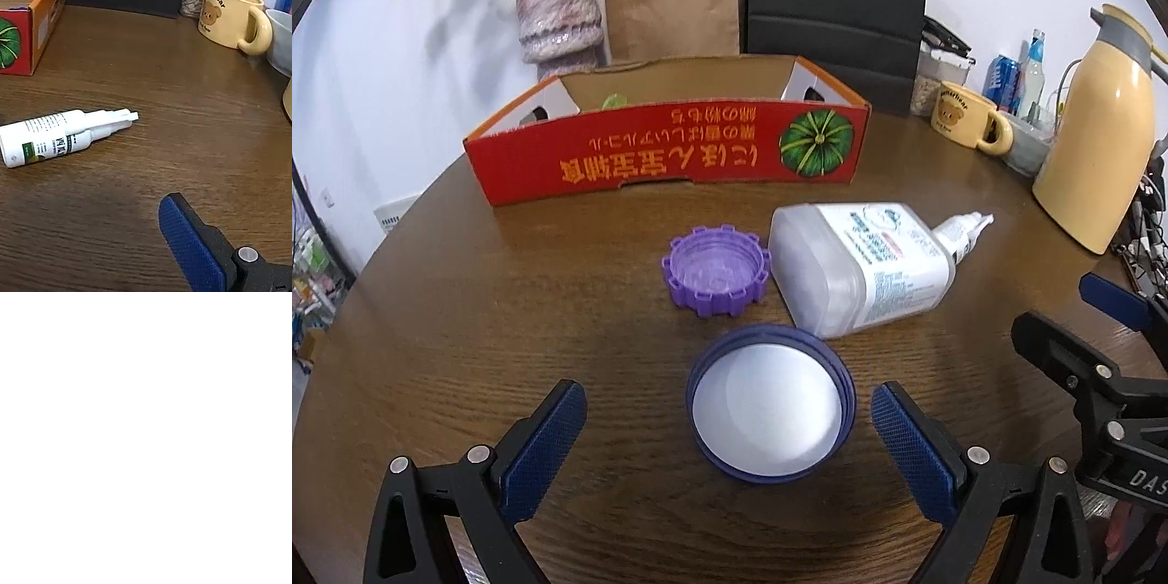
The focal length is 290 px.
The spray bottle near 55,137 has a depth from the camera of 18 centimetres.
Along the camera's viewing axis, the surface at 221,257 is 8 centimetres out.
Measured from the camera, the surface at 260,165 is 23 centimetres away.
